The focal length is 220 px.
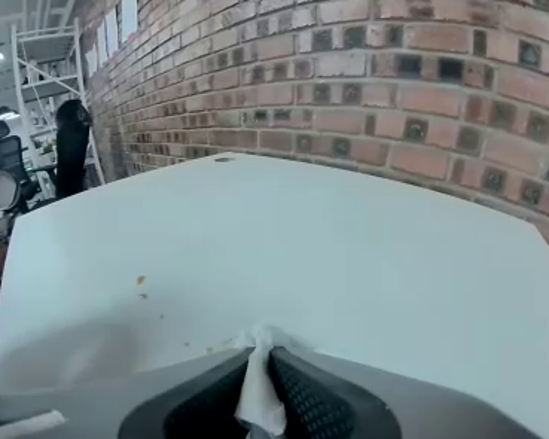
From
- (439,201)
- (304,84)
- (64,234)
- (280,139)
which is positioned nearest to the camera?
(64,234)

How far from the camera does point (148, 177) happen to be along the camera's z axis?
0.468 metres

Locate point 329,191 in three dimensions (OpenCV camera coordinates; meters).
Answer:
(0.091, -0.047, 0.365)

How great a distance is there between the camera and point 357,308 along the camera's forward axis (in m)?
0.147

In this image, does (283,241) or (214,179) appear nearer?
(283,241)

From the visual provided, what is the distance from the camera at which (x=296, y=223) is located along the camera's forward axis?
0.264 m

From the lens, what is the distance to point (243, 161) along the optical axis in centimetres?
57.4

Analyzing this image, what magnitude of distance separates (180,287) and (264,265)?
0.238ft

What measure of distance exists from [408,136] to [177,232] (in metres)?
0.445

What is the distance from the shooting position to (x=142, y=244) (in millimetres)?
221

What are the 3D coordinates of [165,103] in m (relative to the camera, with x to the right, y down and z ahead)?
(-0.458, -0.506, 0.855)

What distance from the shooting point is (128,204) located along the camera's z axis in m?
0.328

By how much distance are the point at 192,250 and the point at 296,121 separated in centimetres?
44.9

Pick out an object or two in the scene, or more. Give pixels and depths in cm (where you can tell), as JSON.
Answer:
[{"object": "tissue", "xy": [259, 384]}, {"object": "crumbs", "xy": [140, 282], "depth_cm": 16.8}]

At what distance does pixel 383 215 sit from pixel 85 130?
171.8 centimetres

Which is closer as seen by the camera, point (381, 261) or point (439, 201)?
point (381, 261)

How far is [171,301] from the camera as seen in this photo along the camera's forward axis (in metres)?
0.152

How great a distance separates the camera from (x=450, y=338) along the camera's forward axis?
0.118 metres
